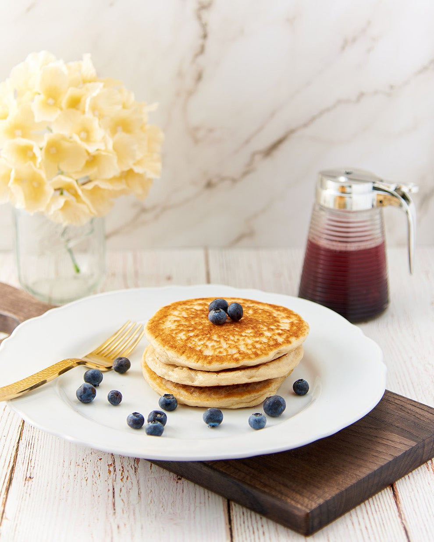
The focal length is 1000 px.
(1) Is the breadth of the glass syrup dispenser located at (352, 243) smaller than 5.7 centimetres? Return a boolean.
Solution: False
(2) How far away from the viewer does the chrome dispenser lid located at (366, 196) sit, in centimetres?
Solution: 87.5 centimetres.
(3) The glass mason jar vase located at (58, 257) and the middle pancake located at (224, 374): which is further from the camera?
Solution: The glass mason jar vase.
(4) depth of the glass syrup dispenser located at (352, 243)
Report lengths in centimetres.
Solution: 89.1 centimetres.
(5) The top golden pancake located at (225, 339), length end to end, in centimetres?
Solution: 12.1 centimetres.
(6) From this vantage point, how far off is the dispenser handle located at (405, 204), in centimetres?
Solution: 87.4 centimetres.
